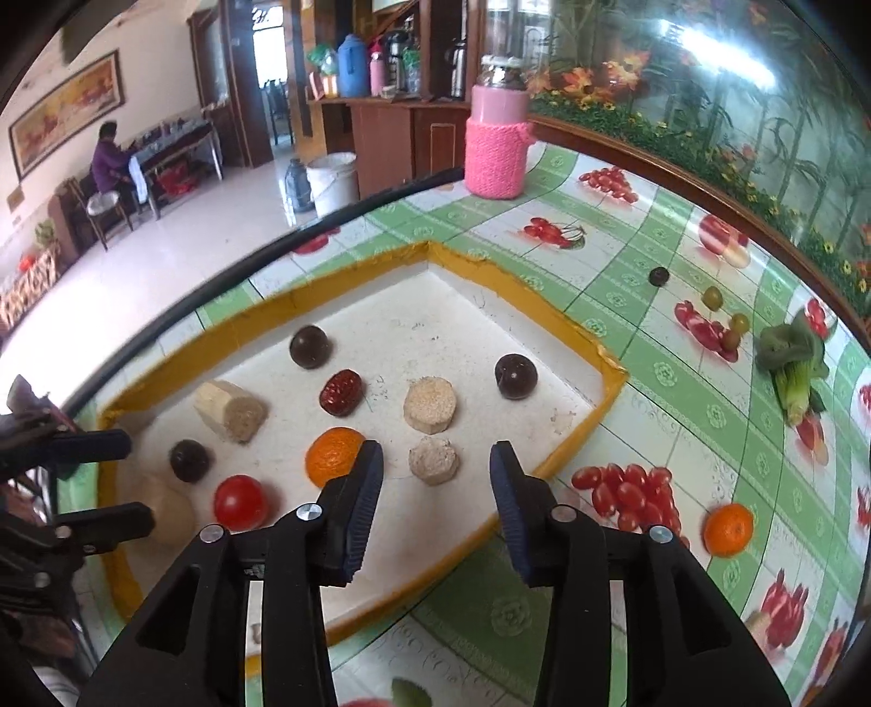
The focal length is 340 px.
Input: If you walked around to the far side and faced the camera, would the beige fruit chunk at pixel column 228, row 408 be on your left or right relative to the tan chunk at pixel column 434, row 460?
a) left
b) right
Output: b
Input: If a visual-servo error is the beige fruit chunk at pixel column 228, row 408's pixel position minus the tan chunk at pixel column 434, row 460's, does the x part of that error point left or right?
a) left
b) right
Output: a
